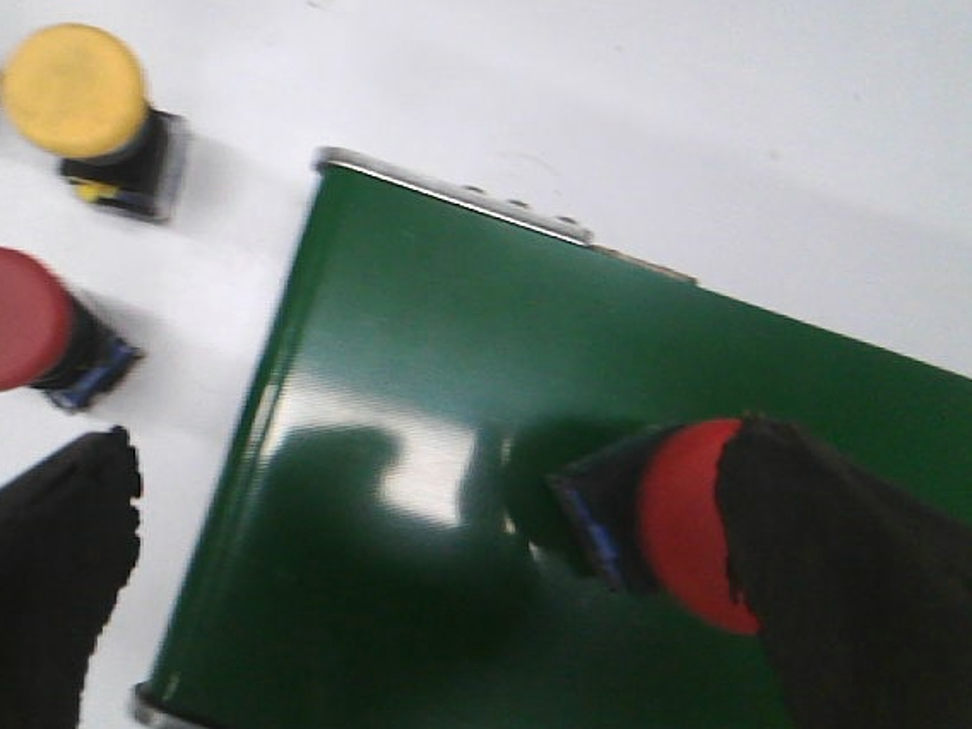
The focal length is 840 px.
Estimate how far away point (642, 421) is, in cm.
23.1
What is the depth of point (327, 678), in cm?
21.2
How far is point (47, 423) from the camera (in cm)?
28.2
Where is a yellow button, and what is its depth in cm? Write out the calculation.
Pixel: (72, 91)
Endpoints: (25, 41), (126, 143)
Span in the image = sqrt((126 - 25)**2 + (143 - 41)**2) = 144 px
Actual span ~ 3.8 cm
Distance from the camera = focal length * actual span / span in the image = 840 * 3.8 / 144 = 22.2 cm
